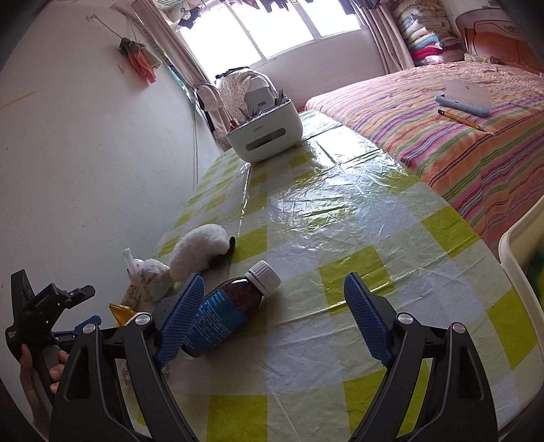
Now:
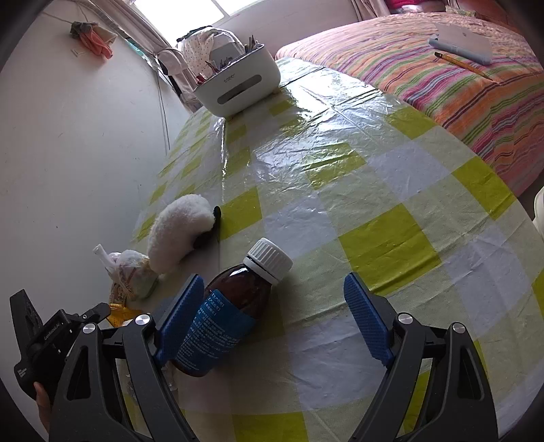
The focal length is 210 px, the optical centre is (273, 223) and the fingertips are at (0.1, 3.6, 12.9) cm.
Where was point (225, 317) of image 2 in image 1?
[224, 309]
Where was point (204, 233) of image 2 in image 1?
[219, 255]
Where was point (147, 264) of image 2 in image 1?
[167, 272]
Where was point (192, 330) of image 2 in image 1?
[197, 315]
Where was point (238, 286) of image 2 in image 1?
[237, 291]
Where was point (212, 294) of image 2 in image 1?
[218, 292]
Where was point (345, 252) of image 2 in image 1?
[322, 278]
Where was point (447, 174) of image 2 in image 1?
[416, 222]
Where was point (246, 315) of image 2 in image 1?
[240, 311]
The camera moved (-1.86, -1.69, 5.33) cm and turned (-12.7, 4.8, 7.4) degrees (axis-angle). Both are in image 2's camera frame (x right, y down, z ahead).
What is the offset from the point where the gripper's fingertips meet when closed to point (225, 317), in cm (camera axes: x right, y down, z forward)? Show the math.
Same point in image 1: (224, 309)
Lens distortion: small
Without the rotation = (224, 309) rotated by (12.7, -4.8, -7.4) degrees = (217, 266)
Disparity in y = 266 - 317 = -51 px
Pixels from centre = 266 - 223 = 43 px
Depth = (focal length * move down - pixels from centre * move ahead) / disparity = (210 * (-1.69) - 43 * 5.33) / (-51) = (-354.9 - 229.19) / (-51) = -584.09 / (-51) = 11.5 cm
Right of the camera: about -2.9 cm
Down from the camera: about 5.7 cm
Offset = (right, down, depth) - fingertips = (-2.9, 5.7, 11.5) - (0.1, 3.6, 12.9) = (-3.0, 2.1, -1.4) cm
If I closed now, would that point be between the fingertips? maybe
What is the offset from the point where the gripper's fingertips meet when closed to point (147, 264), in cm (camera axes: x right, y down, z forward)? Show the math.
Same point in image 1: (167, 272)
Lens distortion: too large to triangulate
Depth: about 22.2 cm
Right of the camera: about -15.7 cm
Down from the camera: about 5.2 cm
Offset = (right, down, depth) - fingertips = (-15.7, 5.2, 22.2) - (0.1, 3.6, 12.9) = (-15.8, 1.6, 9.3) cm
If I closed now, would that point be between the fingertips? no
